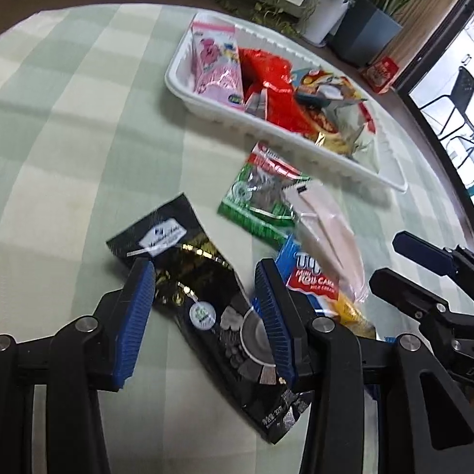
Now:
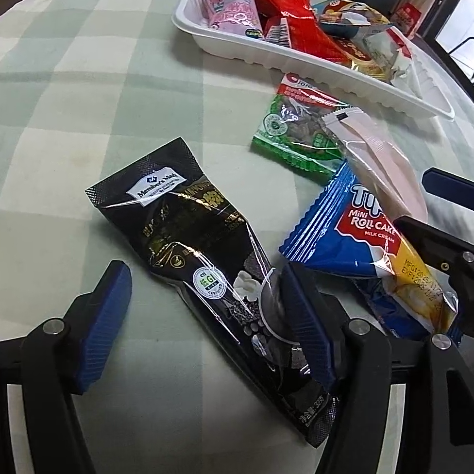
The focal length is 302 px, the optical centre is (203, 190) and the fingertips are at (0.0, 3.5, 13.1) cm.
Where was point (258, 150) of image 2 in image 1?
[224, 213]
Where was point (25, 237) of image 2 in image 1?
[21, 268]
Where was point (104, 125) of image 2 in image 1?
[94, 174]
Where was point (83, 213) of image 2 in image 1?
[74, 255]
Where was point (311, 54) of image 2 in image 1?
[282, 126]
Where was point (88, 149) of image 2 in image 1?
[80, 195]
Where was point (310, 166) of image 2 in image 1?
[266, 232]
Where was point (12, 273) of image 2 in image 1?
[8, 299]
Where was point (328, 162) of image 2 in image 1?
[282, 229]
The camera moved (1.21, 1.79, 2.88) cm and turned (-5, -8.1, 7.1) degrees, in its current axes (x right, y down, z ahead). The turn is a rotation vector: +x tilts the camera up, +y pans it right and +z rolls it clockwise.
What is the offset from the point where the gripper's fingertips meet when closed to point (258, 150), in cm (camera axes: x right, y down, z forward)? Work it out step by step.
Same point in image 1: (224, 213)
Lens distortion: small
Corrected for the turn = (224, 213) rotated by (5, 8.1, -7.1) degrees = (269, 181)
Shift in y = 181 − 150 = 31 px
Pixels from centre = 181 − 190 = -9 px
Depth = (focal length × move down − pixels from centre × move ahead) ÷ shift = (302 × 1.79 − (-9) × 2.88) ÷ 31 = (540.58 − (-25.92)) ÷ 31 = 566.5 ÷ 31 = 18.3 cm
Right of the camera = (x − centre x) × depth ÷ focal length = (258 − 203) × 18.3 ÷ 302 = 3.3 cm
Down from the camera = (y − centre y) × depth ÷ focal length = (150 − 190) × 18.3 ÷ 302 = -2.4 cm
From the fingertips = (right, down, depth) − fingertips = (3.3, -2.4, 18.3) − (0.0, 3.5, 13.1) = (3.3, -5.9, 5.2) cm
Would closing now pinch that exact spot? no
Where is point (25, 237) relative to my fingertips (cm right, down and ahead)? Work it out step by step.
Same point in image 1: (21, 268)
Lens distortion: noticeable, but triangulation still works here
Corrected for the turn = (21, 268) rotated by (5, 8.1, -7.1) degrees = (86, 254)
Shift in x = 86 − 25 = 61 px
Pixels from centre = 86 − 203 = -117 px
Depth = (focal length × move right − pixels from centre × move ahead) ÷ shift = (302 × 1.21 − (-117) × 2.88) ÷ 61 = (365.42 − (-336.96)) ÷ 61 = 702.38 ÷ 61 = 11.5 cm
Right of the camera ≈ -7.9 cm
Down from the camera ≈ 2.1 cm
From the fingertips = (right, down, depth) − fingertips = (-7.9, 2.1, 11.5) − (0.0, 3.5, 13.1) = (-7.9, -1.4, -1.6) cm
Would closing now pinch that exact spot? no
